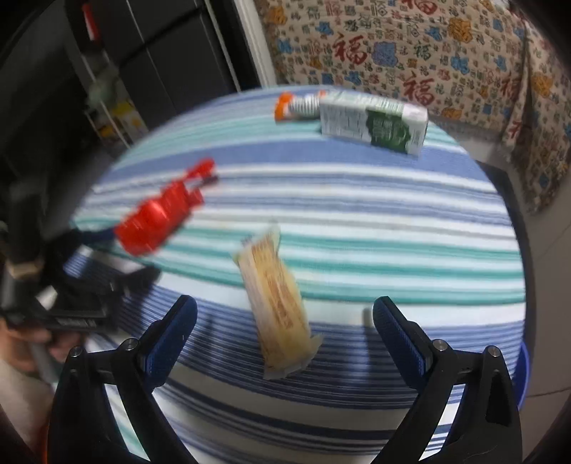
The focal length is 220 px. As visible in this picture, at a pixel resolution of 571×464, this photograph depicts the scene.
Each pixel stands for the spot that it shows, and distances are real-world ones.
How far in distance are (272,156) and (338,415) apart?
239 mm

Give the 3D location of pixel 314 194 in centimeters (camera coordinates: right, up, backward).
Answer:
(2.7, 3.6, -18.6)

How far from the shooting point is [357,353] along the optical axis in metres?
0.109

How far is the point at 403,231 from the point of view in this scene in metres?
0.148

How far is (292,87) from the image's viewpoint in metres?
0.370

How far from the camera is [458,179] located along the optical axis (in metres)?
0.165

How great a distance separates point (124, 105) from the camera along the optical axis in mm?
1146

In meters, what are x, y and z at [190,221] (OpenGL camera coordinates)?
(-0.090, 0.015, -0.199)

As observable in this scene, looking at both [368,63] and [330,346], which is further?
[368,63]

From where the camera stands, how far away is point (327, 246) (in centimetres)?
15.5

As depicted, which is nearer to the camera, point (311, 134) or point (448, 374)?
point (448, 374)

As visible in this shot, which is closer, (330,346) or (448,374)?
(448,374)

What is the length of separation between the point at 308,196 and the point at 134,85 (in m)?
1.460

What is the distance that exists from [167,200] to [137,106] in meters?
1.491

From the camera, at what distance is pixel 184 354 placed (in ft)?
0.411

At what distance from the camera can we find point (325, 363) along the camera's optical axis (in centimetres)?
11.0

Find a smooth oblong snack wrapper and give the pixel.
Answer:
(277,303)

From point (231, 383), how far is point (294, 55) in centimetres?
89.5
